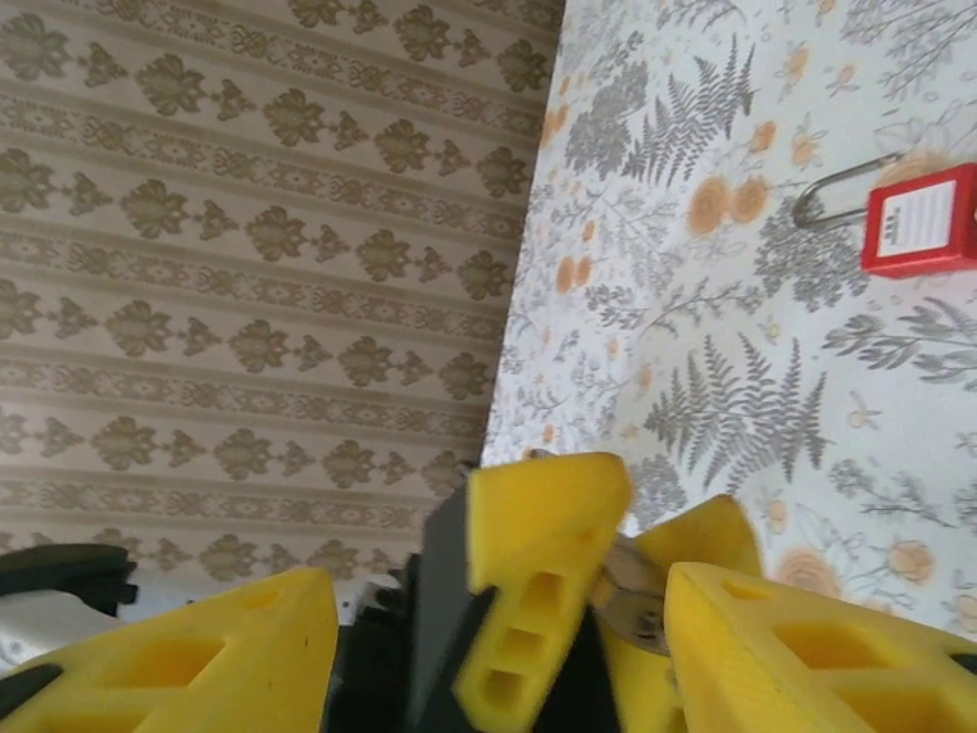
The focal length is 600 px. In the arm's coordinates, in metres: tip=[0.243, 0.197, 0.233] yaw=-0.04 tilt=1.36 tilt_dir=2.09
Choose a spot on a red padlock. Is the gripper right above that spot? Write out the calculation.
Red padlock: at (921, 219)
Spot straight below the gripper: right of the picture
Error right in the picture: about -0.009 m
Error up in the picture: about 0.158 m
Picture right, in the arm's axes = (cos(yaw), sin(yaw)) = (cos(-0.04), sin(-0.04)) = (0.999, -0.040)
Picture up, in the arm's axes = (-sin(yaw), cos(yaw)) = (0.040, 0.999)
Move = error right * picture right + error up * picture up = -0.009 * (0.999, -0.040) + 0.158 * (0.040, 0.999) = (-0.003, 0.158) m
New position = tip + move = (0.243, 0.197) + (-0.003, 0.158) = (0.240, 0.355) m
Distance to move = sqrt((-0.003)^2 + 0.158^2) = 0.158 m
Lined up (within 0.02 m)? 0.158 >= 0.02, so no
